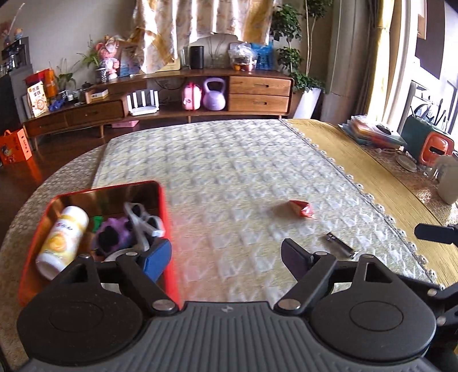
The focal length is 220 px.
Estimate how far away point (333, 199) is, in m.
0.358
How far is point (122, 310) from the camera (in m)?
0.051
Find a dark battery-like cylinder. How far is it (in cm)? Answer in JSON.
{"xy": [342, 246], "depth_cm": 26.9}
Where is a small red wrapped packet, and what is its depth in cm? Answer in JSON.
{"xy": [302, 209], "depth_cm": 31.6}
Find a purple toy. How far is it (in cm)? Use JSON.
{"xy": [113, 235], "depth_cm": 21.6}
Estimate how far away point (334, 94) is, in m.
1.576
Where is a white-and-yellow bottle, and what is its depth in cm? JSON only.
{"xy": [63, 237], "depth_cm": 19.9}
